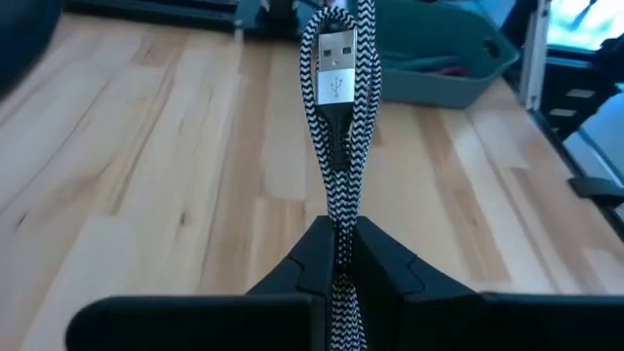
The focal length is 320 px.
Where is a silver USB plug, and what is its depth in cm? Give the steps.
Position in the image: (336, 43)
Edge pixels: (336, 33), (336, 102)
Size in the image = 102 − 33 = 69 px
Actual size ≈ 2.0 cm
Depth = focal length × actual size / size in the image = 320 × 2.0 / 69 = 9.3 cm
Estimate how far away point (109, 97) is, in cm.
34.6
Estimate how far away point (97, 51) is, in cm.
39.7
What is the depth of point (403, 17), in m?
0.444
